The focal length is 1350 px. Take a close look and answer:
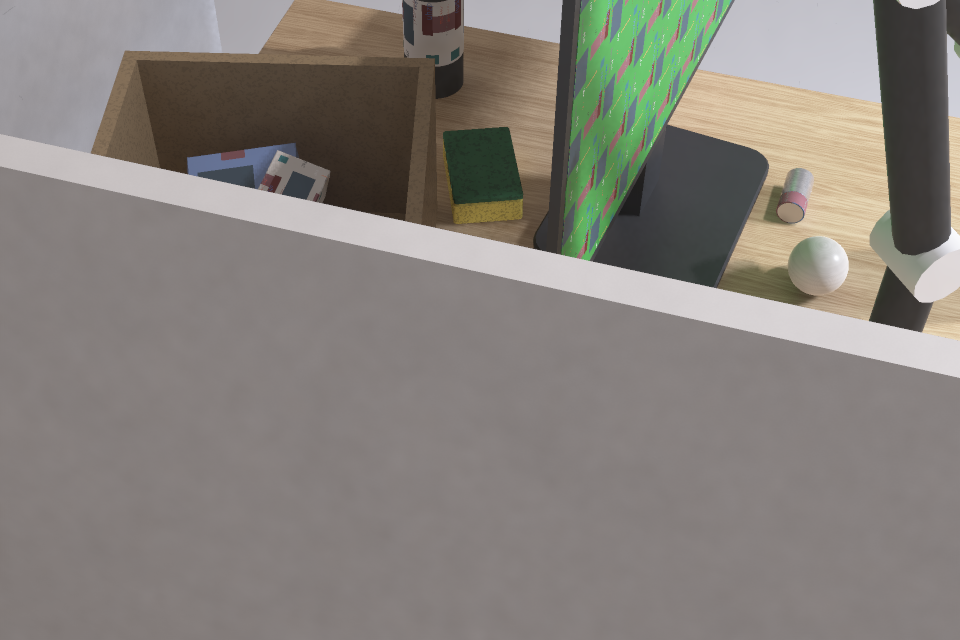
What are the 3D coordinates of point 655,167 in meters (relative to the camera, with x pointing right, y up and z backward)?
(0.160, 0.139, -1.237)

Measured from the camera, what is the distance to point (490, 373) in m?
0.61

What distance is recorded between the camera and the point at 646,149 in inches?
44.04

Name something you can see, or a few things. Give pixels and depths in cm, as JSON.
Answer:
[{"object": "sponge", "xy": [482, 175], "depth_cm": 124.1}, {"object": "ball", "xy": [818, 265], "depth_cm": 115.1}]

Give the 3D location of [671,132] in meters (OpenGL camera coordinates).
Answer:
(0.187, 0.183, -1.319)

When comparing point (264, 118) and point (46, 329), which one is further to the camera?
point (264, 118)

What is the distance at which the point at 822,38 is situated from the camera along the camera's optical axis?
2787 millimetres

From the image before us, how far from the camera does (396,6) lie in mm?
2847

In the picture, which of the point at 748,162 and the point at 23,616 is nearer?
the point at 23,616

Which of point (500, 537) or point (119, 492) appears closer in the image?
point (500, 537)

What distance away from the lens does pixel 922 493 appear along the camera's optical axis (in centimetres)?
58.8

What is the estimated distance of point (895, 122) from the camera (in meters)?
0.88

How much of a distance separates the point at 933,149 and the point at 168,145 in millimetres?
650

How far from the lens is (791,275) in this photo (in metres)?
1.17

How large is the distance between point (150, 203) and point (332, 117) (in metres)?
0.58

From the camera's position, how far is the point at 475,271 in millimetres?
569

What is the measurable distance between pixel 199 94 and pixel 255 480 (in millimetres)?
511

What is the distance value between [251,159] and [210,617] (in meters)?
0.41
